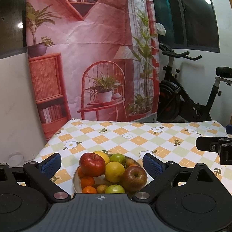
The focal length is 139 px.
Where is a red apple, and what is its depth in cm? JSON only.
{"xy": [92, 164], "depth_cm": 32.5}
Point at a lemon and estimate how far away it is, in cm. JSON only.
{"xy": [114, 172], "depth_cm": 32.7}
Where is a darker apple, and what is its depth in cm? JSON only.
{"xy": [133, 178], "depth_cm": 28.7}
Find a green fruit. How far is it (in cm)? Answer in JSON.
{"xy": [115, 189], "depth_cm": 28.2}
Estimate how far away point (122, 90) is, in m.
1.184
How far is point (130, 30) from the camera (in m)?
1.012
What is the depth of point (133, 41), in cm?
106.7
